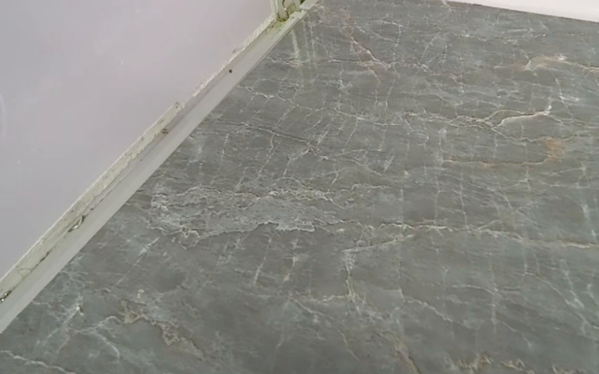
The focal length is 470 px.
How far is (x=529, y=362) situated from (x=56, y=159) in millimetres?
300

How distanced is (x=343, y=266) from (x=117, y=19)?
0.755ft

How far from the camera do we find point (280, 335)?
22.1cm

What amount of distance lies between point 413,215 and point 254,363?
0.10 metres

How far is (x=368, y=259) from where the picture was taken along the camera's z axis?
24.0cm

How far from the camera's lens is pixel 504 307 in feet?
0.69

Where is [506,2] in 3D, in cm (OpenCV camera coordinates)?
(18.9, -15.6, 40.0)

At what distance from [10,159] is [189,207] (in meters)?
0.11

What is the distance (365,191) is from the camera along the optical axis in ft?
0.89

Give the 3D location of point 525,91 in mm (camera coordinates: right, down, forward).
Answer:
(157, -62, 306)

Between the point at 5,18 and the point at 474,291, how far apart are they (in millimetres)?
284

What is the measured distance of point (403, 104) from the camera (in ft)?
1.04

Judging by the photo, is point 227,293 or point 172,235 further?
point 172,235

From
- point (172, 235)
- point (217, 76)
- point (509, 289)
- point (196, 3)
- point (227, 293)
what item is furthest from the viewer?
point (217, 76)

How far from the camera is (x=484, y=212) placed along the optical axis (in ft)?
0.81

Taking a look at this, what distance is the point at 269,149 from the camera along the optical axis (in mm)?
305

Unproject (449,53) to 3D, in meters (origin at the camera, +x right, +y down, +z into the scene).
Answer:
(0.117, -0.096, 0.348)

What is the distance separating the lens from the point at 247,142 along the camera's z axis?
12.29 inches

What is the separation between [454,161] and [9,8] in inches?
10.39

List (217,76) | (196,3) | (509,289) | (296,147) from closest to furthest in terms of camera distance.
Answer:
(509,289) → (296,147) → (196,3) → (217,76)

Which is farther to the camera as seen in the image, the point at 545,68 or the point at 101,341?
the point at 545,68

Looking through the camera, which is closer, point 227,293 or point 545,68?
point 227,293

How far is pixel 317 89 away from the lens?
0.34m
